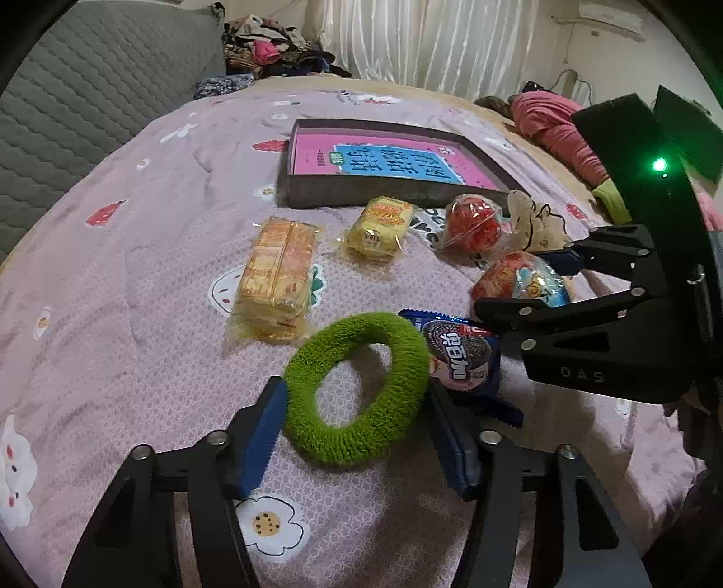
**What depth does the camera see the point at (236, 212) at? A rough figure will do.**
24 cm

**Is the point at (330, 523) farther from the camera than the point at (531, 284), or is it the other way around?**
the point at (531, 284)

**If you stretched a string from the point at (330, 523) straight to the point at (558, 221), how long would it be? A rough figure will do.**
32 cm

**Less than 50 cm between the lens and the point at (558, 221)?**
yes

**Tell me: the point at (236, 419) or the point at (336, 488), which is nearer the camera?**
the point at (236, 419)

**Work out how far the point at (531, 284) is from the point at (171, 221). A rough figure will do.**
30 cm

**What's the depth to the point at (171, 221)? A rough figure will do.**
22 cm

